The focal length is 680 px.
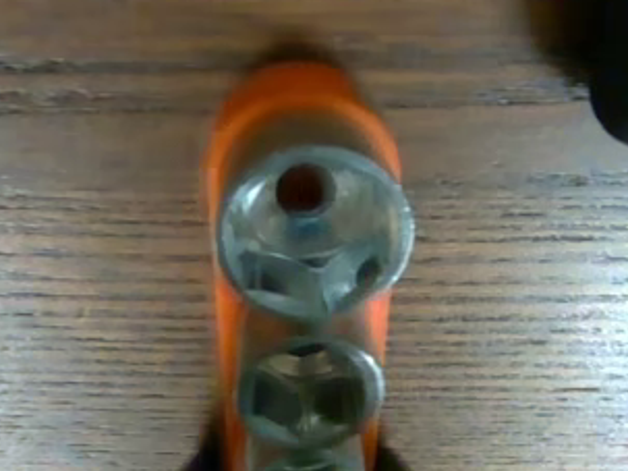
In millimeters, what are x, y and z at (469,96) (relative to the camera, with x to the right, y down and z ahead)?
(16, -15, 71)

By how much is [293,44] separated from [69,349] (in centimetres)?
4.8

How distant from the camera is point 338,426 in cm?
7.2

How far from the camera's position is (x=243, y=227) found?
63 mm

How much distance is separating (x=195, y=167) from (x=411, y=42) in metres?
0.026

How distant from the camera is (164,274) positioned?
8.0 centimetres

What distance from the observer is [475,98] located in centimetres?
7.1

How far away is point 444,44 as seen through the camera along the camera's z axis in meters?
0.068

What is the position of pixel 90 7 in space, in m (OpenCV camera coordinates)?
(-0.022, -0.022, 0.065)

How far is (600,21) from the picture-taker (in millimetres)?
64

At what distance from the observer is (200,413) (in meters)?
0.091

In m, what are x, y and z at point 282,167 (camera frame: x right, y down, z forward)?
(-0.003, -0.006, 0.060)

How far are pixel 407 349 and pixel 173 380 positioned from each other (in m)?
0.031

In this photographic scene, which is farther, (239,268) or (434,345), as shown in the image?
(434,345)

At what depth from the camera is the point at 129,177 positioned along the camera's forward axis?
0.243 feet

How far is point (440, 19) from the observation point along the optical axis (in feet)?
0.221

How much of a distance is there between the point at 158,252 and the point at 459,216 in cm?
3.5

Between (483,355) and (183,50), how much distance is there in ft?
0.174

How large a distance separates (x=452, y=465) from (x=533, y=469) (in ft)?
0.040
